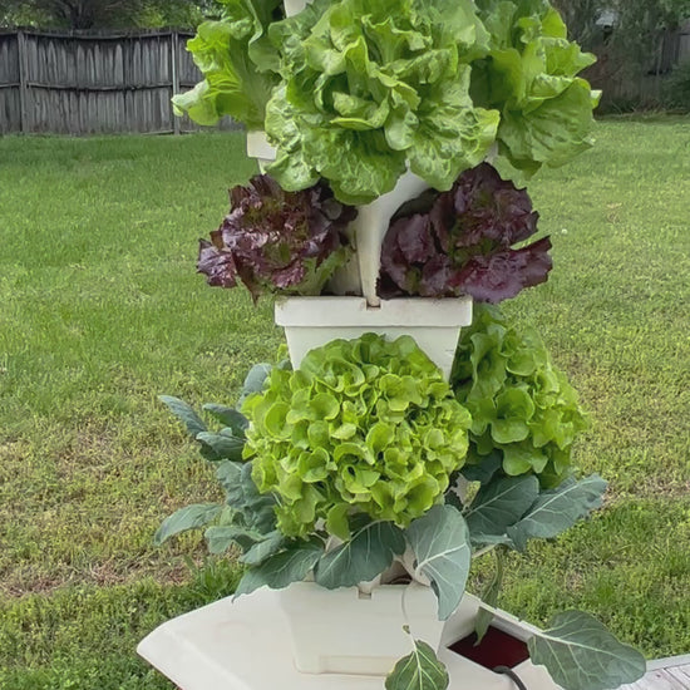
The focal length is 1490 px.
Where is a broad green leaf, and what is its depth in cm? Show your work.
Location: (442, 553)
Edge pixels: (434, 506), (449, 615)
Size in the image = √((449 - 434)² + (615 - 506)²) = 110 px
True size ≈ 11.9 cm
Distance from the camera = focal length · true size / size in the image = 1490 · 11.9 / 110 = 161.2 cm
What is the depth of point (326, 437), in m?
1.631
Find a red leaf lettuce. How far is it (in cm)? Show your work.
Location: (277, 240)
Edge pixels: (198, 257), (355, 216)
Size in the image = √((355 - 198)² + (257 - 216)²) = 162 px
True size ≈ 18.0 cm
Distance from the camera = focal length · true size / size in the image = 1490 · 18.0 / 162 = 165.6 cm
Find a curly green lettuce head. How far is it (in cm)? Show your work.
Location: (356, 434)
Edge pixels: (254, 467), (462, 407)
Size in the image = √((462 - 254)² + (467 - 407)²) = 216 px
True size ≈ 23.9 cm
Distance from the camera = focal length · true size / size in the image = 1490 · 23.9 / 216 = 164.9 cm
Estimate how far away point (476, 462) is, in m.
1.781
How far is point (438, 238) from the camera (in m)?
1.657
